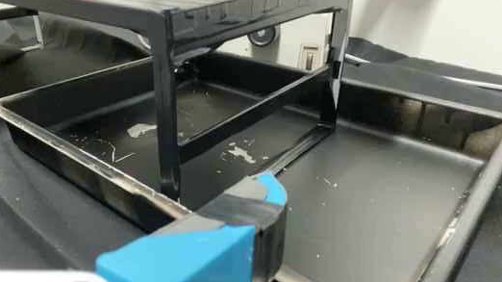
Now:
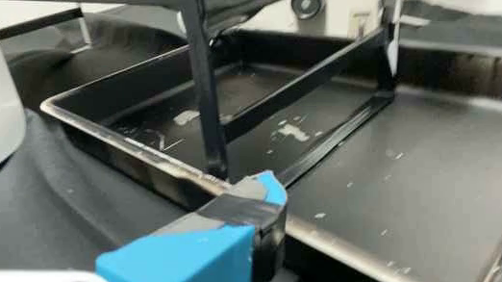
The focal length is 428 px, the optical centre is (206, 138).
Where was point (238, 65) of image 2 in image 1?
[193, 82]
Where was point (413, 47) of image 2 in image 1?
[353, 85]
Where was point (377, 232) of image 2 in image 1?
[313, 256]
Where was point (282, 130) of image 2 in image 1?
[232, 151]
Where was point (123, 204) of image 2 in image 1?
[71, 215]
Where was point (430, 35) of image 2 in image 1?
[369, 74]
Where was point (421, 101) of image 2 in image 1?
[358, 135]
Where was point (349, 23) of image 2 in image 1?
[299, 54]
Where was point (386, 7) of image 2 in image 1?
[333, 46]
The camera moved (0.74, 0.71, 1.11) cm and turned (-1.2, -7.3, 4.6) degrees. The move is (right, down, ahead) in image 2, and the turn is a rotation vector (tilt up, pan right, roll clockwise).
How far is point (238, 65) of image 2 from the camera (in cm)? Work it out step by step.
Match in image 1: (193, 82)
Lens distortion: small
Without the rotation = (193, 82) rotated by (1.2, 7.3, -4.6) degrees = (243, 72)
Shift in y = 72 - 65 = 7 px, too small to triangulate
Depth by eye ≈ 53.6 cm
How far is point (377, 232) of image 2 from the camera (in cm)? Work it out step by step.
Match in image 1: (313, 256)
Lens distortion: small
Without the rotation = (313, 256) rotated by (1.2, 7.3, -4.6) degrees = (382, 240)
Shift in y = 240 - 232 = 8 px, too small to triangulate
Depth by eye ≈ 25.0 cm
